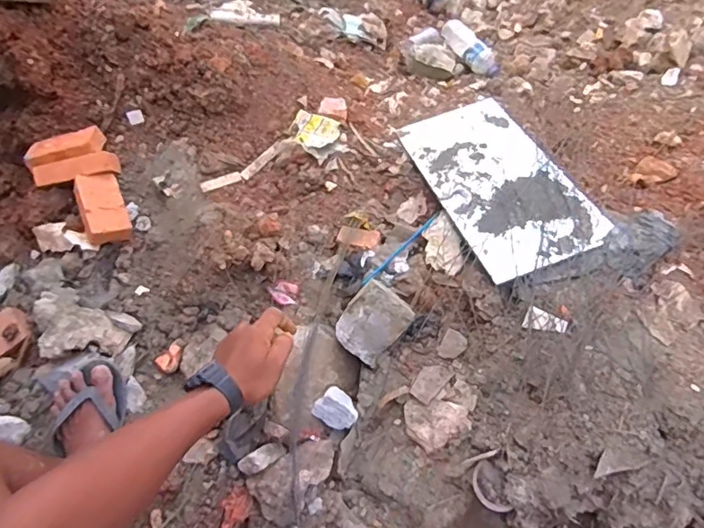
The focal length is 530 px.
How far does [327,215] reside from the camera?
3.762 ft

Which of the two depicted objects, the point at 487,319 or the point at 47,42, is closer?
the point at 487,319

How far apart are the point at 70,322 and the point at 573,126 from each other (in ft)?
3.796

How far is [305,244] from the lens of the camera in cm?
110.8

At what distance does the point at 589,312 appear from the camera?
0.878 meters

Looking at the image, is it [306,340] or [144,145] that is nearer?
[306,340]

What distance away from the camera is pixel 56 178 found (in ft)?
3.825

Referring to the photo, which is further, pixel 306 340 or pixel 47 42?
pixel 47 42

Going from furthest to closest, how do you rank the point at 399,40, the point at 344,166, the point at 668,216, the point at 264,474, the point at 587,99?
the point at 399,40
the point at 587,99
the point at 344,166
the point at 668,216
the point at 264,474

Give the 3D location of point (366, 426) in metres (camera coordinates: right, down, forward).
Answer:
(0.027, 0.298, 0.981)

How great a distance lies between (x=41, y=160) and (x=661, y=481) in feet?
4.383

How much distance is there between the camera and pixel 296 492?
920 millimetres

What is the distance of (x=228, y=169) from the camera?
3.868 feet

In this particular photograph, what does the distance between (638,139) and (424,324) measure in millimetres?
644

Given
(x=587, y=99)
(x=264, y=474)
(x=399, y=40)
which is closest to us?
(x=264, y=474)

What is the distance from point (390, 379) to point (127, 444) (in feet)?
1.836

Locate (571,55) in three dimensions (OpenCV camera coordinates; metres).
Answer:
(0.614, -0.583, 1.490)

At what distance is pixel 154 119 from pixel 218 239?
16.05 inches

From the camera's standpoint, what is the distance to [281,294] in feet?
3.437

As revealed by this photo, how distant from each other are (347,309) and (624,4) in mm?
1385

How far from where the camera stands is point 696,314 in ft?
2.965

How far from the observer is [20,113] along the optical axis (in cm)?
129.9

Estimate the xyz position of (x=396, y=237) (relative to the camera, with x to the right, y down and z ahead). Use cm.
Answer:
(9.0, -5.4, 108.5)
